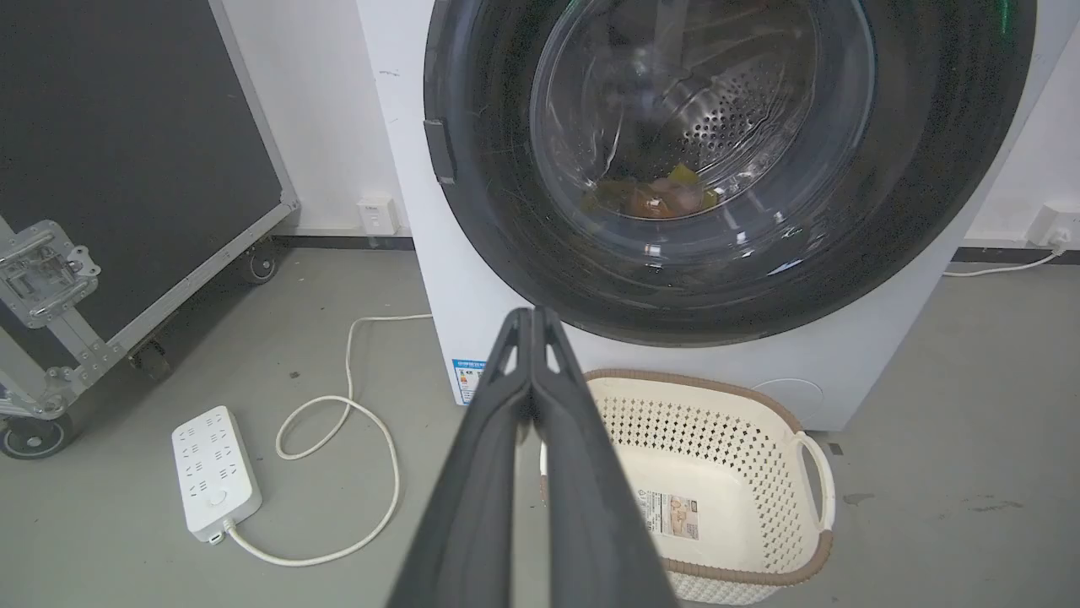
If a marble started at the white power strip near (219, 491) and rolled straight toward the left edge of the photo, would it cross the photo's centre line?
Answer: no
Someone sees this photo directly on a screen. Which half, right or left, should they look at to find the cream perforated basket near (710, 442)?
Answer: right
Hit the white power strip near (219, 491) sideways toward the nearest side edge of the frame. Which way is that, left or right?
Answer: left
